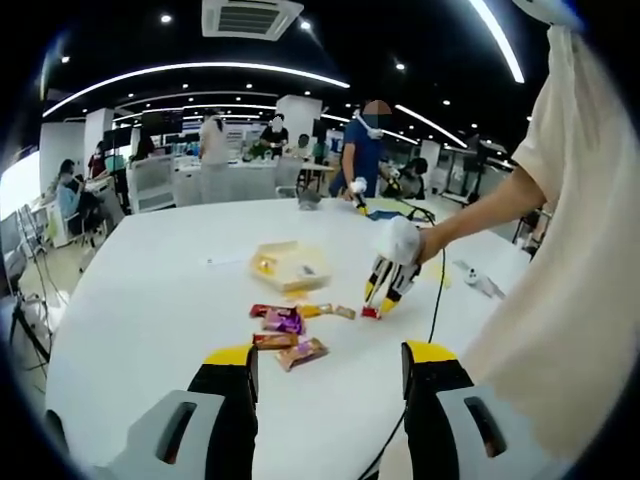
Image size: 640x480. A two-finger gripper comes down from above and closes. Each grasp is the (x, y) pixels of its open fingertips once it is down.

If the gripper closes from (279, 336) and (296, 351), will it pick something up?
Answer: No

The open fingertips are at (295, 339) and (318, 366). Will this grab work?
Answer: Yes

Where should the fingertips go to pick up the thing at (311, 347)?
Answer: [[293, 340], [315, 368]]

